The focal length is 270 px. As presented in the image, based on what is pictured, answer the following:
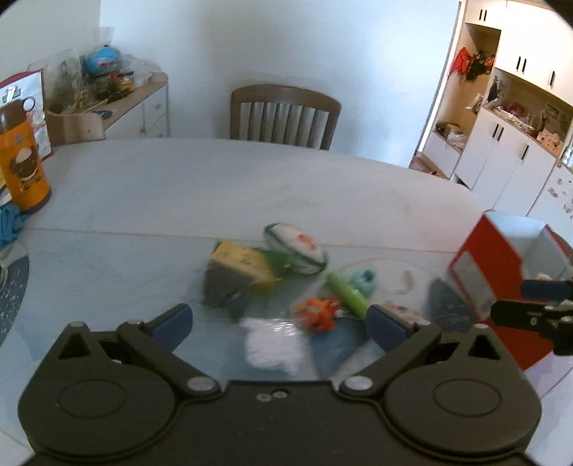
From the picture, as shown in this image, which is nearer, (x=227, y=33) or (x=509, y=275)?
(x=509, y=275)

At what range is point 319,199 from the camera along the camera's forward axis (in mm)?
425

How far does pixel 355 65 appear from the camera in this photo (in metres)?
0.97

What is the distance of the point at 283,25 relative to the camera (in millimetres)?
827

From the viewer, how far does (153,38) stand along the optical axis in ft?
2.56

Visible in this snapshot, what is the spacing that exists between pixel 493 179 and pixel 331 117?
1.82m

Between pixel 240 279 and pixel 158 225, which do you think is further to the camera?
pixel 158 225

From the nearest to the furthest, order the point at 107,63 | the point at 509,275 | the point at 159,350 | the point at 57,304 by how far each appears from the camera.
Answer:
the point at 159,350 < the point at 57,304 < the point at 509,275 < the point at 107,63

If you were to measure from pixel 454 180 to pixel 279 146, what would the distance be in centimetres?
256.4

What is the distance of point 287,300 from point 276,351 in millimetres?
72

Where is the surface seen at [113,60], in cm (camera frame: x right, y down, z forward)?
(-67.2, -73.4, 71.5)

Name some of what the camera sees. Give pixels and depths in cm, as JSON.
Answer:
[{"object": "white wad", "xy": [271, 346], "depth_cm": 21.7}, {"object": "orange toy", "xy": [318, 314], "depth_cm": 25.5}]

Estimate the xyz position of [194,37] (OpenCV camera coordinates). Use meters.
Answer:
(-0.361, -0.859, 0.816)

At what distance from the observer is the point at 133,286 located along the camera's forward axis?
0.846 ft

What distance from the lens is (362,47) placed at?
90.3 cm

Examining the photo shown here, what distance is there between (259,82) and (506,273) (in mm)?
1125

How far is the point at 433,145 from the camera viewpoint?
2551mm

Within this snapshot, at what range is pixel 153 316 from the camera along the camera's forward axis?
23.8 centimetres
